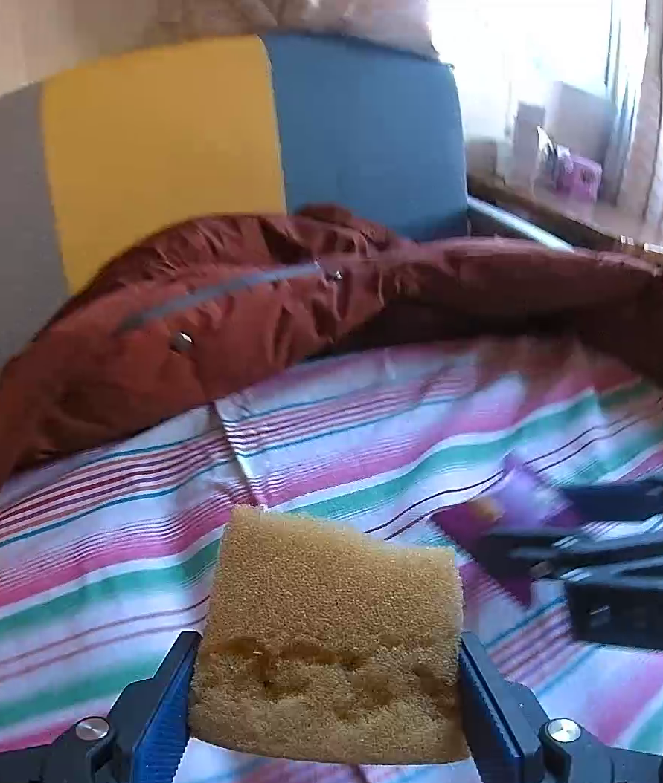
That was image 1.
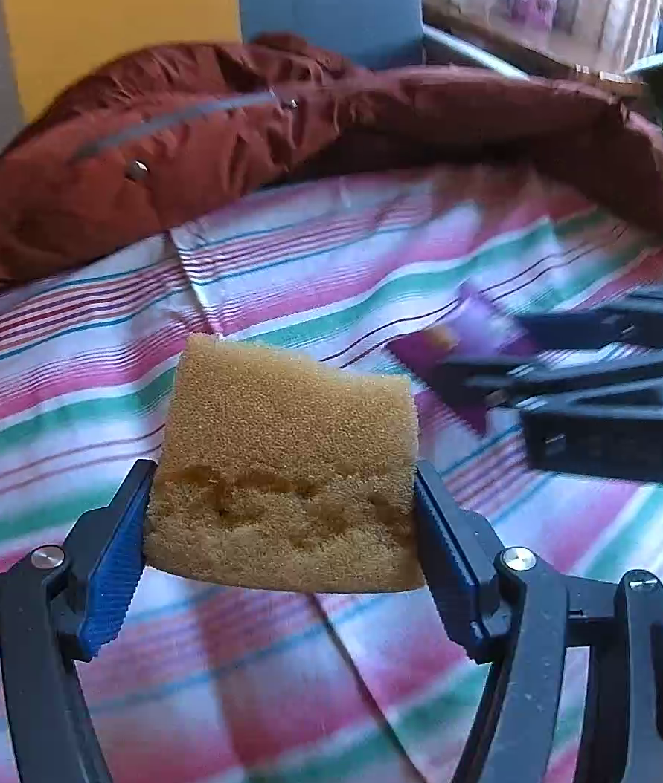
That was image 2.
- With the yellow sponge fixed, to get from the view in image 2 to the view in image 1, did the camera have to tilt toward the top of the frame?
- Yes
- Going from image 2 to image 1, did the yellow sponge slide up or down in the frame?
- Down
